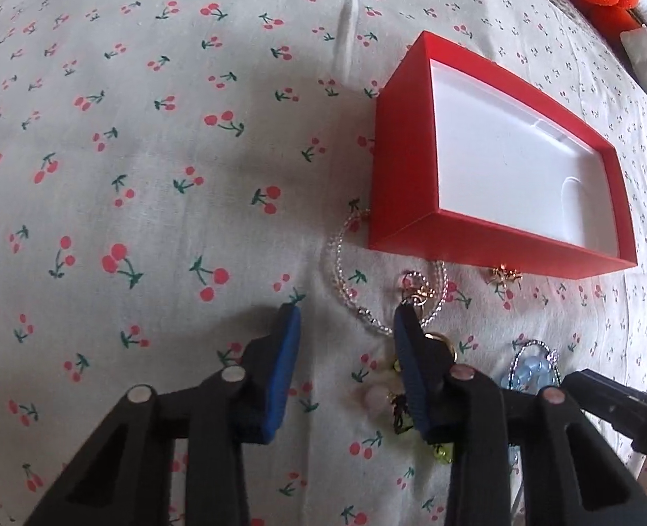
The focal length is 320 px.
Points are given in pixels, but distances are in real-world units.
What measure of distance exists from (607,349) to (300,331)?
0.822 ft

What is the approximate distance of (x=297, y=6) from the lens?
0.499 ft

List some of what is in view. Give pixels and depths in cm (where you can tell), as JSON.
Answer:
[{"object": "clear bead necklace", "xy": [337, 271]}, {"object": "open red box", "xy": [404, 157], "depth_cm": 12.0}]

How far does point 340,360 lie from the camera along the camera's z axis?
0.129 metres

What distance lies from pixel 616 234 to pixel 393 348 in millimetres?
178

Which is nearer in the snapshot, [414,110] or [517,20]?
[414,110]

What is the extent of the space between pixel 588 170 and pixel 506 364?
14.3cm

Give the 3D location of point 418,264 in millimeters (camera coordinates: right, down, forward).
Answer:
(46, 1, 151)

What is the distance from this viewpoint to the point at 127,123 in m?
0.115

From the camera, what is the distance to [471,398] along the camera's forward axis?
0.068 metres

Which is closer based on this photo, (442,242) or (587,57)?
(442,242)

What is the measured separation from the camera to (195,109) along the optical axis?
126 millimetres

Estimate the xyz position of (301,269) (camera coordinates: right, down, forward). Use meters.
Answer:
(-0.009, 0.003, 0.131)

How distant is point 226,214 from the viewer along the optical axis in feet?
0.403

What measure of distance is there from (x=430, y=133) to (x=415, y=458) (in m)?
0.145

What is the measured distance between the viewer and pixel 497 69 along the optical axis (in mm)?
118

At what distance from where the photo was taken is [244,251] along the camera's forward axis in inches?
4.84
